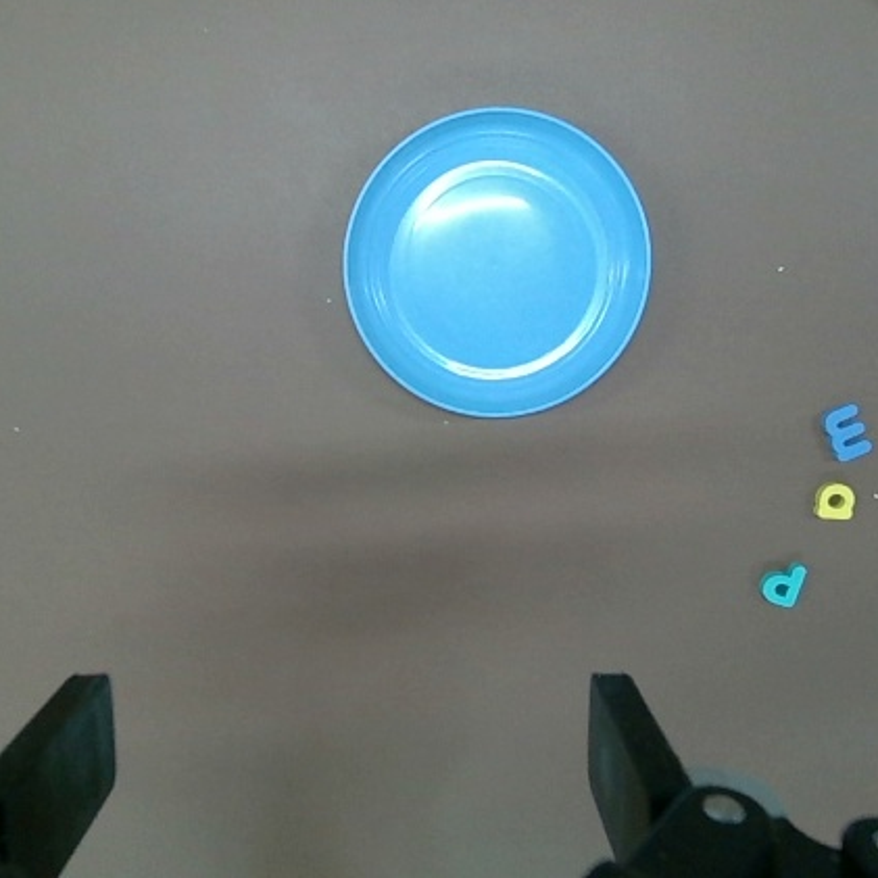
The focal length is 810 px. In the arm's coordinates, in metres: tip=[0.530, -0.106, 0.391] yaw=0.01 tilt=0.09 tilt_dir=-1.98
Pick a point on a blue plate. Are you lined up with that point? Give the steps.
Blue plate: pixel (497, 253)
Spot straight below the gripper: (409, 383)
Offset right in the image ≈ 0.060 m
Offset up in the image ≈ 0.083 m
Image right, in the arm's axes = (cos(yaw), sin(yaw)) = (cos(0.01), sin(0.01)) = (1.000, 0.010)
Image up, in the arm's axes = (-sin(yaw), cos(yaw)) = (-0.010, 1.000)
Move = offset right × image right + offset up × image up = 0.060 × (1.000, 0.010) + 0.083 × (-0.010, 1.000) = (0.059, 0.084) m
Target = tip + move = (0.530, -0.106) + (0.059, 0.084) = (0.589, -0.022) m
Length of the move = √(0.059² + 0.084²) = 0.103 m
Lined up (within 0.02 m)? 0.103 ≥ 0.02, so no
